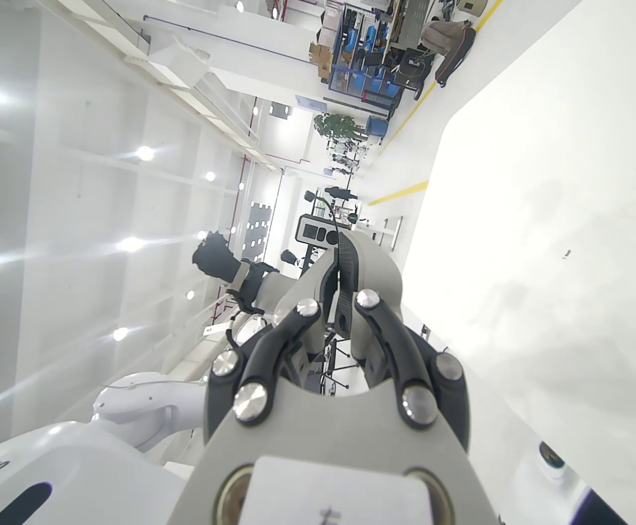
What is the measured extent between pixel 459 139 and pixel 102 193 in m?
5.645

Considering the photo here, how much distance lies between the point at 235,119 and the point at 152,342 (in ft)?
20.327

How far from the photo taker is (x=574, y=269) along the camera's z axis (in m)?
0.254

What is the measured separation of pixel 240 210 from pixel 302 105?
166.50 inches

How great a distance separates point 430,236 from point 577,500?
0.589 metres

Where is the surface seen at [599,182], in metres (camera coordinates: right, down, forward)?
(0.297, -0.072, 0.250)

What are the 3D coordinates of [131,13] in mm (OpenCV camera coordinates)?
(-3587, -4057, 3823)

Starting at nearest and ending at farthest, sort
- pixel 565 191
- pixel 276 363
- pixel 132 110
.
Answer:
1. pixel 276 363
2. pixel 565 191
3. pixel 132 110

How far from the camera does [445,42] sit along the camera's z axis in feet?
7.632

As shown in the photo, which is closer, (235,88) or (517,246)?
(517,246)

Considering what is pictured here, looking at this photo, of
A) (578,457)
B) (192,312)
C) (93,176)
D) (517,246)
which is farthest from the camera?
(192,312)

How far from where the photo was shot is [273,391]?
62 mm

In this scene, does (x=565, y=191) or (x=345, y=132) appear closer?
(x=565, y=191)

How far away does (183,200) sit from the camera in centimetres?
561.7

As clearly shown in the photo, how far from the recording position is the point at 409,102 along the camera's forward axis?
3718 mm

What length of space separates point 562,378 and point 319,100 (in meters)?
5.308

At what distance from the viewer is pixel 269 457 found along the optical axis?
47mm

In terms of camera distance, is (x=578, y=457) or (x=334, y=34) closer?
(x=578, y=457)

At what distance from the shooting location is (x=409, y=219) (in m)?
2.665

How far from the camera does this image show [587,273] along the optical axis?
0.241 meters

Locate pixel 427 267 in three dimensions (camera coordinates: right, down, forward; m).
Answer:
(0.240, 0.058, 0.590)

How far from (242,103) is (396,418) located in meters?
8.104

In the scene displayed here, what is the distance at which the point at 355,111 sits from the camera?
4.805 metres
